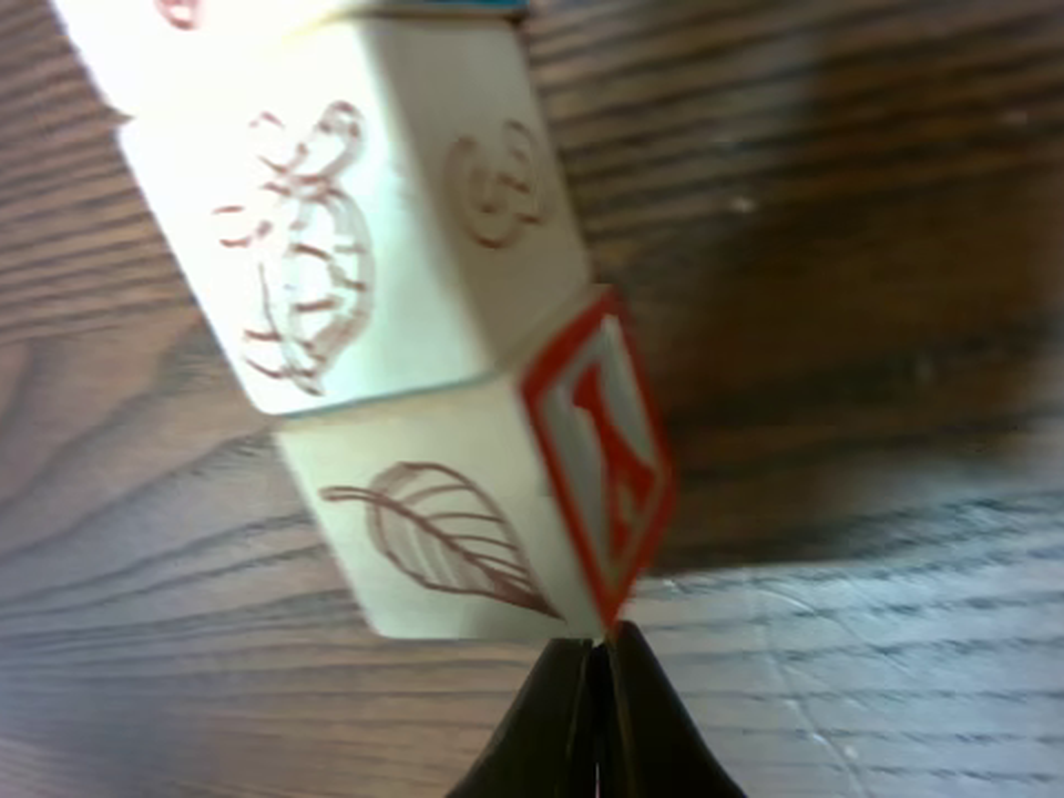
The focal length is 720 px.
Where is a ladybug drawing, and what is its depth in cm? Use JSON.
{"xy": [298, 224], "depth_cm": 6.3}
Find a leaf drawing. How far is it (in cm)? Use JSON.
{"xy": [440, 528], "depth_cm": 7.5}
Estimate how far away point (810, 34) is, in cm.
7.0
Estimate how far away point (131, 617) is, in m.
0.163
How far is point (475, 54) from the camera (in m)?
0.071
